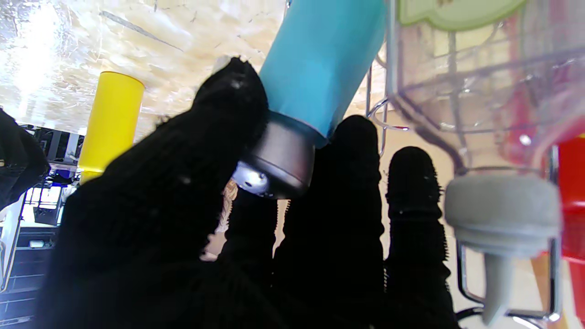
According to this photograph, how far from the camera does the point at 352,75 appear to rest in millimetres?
106

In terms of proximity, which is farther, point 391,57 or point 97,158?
point 97,158

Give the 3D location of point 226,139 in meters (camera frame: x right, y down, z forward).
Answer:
(-0.018, -0.008, 0.071)

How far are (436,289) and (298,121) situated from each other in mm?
83

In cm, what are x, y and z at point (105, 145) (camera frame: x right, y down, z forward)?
(-20.4, -2.6, 27.4)

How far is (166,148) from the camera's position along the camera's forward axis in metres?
0.061

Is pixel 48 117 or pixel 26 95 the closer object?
pixel 26 95

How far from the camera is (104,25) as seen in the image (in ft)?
0.648

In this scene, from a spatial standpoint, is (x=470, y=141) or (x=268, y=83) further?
(x=268, y=83)

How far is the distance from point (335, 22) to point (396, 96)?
0.058 metres

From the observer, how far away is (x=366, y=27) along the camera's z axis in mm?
104

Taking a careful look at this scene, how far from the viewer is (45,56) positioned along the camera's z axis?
0.850ft

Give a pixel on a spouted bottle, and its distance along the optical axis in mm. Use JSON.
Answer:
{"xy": [484, 114], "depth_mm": 53}

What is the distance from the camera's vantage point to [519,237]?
49 millimetres

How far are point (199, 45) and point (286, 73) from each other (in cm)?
15.2

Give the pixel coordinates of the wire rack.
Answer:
(379, 109)

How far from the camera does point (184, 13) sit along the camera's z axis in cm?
17.6

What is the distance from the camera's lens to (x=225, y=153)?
2.74 inches

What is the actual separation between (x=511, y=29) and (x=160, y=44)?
9.58 inches

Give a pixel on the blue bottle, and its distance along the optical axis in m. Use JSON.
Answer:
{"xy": [320, 64], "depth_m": 0.100}
